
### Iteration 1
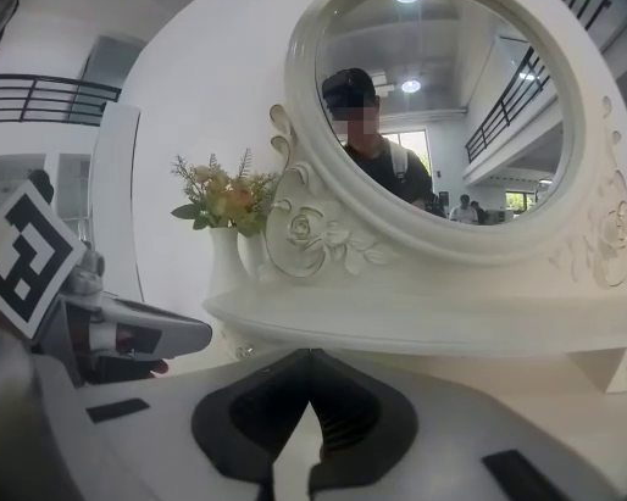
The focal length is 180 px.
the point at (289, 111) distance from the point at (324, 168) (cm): 12.9
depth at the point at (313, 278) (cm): 29.3
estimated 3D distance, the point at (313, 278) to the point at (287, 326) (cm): 12.9
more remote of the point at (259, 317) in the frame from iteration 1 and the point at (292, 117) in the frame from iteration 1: point at (292, 117) in the frame from iteration 1

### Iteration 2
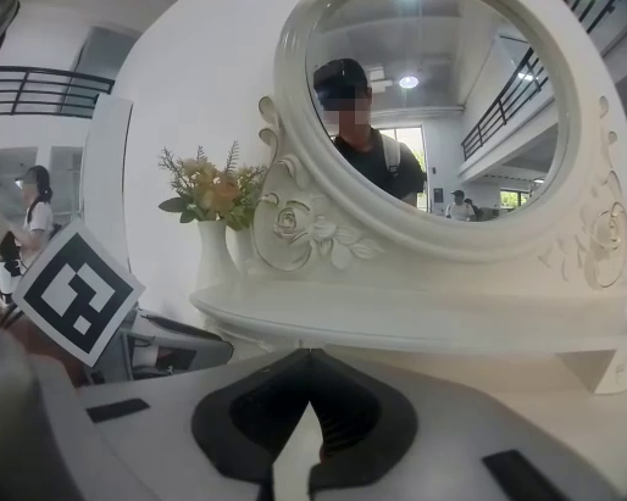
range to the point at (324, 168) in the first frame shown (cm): 25.3
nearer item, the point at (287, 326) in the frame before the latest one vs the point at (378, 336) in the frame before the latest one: point at (378, 336) in the frame before the latest one
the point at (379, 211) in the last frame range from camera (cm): 21.9
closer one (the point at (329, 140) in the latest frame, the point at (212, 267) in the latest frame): point at (329, 140) in the latest frame
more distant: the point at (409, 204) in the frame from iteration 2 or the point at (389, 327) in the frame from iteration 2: point at (409, 204) in the frame from iteration 2
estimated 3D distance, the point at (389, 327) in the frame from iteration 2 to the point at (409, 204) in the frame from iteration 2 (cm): 14.7
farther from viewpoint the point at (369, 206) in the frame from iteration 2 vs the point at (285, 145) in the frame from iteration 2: point at (285, 145) in the frame from iteration 2
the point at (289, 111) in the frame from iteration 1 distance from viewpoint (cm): 26.7
